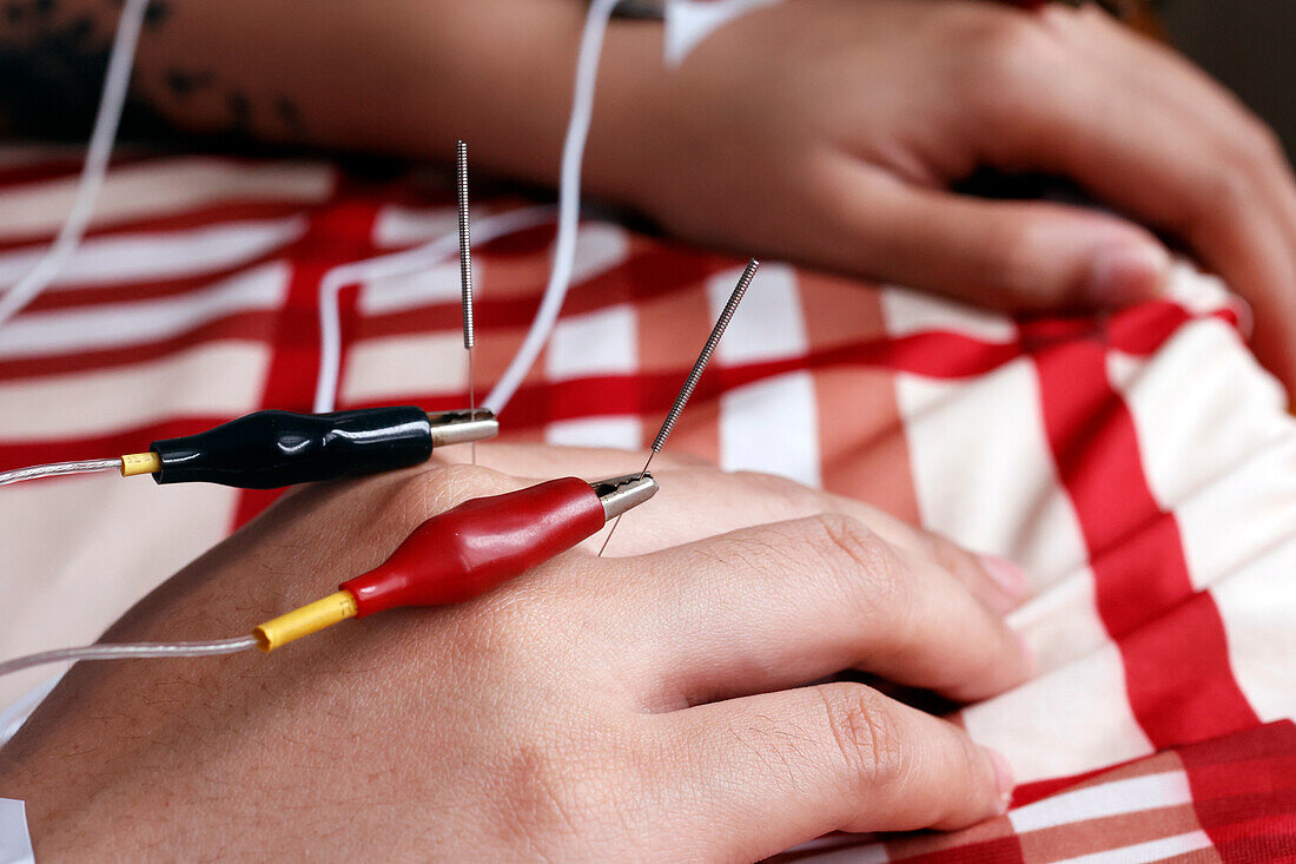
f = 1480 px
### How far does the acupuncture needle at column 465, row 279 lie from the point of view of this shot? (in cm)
About 19.3cm.

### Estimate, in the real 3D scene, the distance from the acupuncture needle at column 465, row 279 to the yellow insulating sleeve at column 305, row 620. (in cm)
I get 5.6cm.

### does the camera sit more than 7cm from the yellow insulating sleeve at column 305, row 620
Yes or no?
Yes.

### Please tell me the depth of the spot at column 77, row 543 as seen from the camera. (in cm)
Depth: 23.8cm.

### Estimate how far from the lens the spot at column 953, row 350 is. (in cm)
I'd say 27.4cm.

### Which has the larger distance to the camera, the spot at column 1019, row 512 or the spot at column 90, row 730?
Probably the spot at column 1019, row 512.

